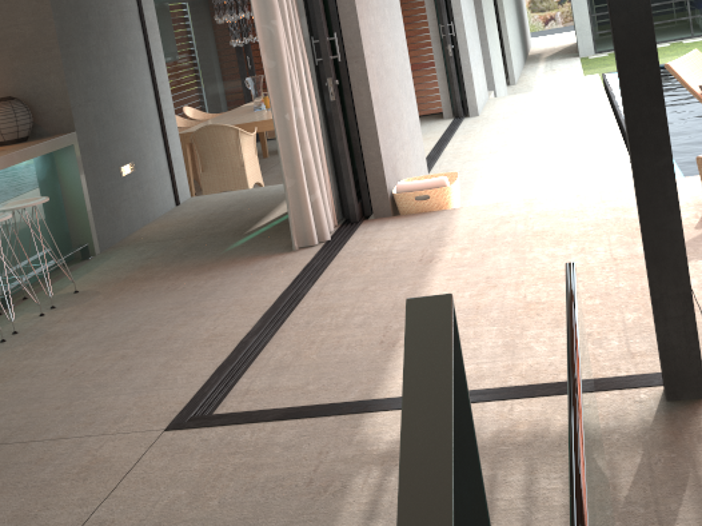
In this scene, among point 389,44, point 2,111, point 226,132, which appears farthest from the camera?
point 226,132

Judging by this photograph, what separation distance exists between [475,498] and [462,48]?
47.3 feet

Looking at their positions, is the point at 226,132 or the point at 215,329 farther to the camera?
the point at 226,132

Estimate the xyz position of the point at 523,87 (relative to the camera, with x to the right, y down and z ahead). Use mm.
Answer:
(3763, -3836, 25790)

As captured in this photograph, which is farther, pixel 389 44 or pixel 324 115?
pixel 389 44

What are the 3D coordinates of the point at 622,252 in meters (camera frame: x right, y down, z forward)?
(1.35, -0.06, 6.01)

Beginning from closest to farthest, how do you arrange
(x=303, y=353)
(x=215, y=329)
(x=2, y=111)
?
(x=303, y=353) → (x=215, y=329) → (x=2, y=111)

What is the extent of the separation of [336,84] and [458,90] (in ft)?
27.0

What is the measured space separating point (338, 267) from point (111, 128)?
300 centimetres

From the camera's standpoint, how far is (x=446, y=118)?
16.1 meters

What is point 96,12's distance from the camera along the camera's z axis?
8926mm

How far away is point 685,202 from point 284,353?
9.45ft

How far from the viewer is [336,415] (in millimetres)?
4290

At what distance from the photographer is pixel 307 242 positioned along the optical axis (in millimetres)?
7385

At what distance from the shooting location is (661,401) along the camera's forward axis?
12.9ft

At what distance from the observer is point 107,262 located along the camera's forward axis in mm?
8077

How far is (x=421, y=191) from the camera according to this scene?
7.96 m

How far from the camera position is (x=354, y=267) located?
6.71 metres

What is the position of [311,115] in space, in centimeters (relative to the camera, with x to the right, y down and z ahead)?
(-25, -95, 756)

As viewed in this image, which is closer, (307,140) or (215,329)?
(215,329)

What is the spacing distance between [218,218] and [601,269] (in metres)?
4.05

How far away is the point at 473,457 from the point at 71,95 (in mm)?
7001

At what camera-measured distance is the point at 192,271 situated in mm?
7262
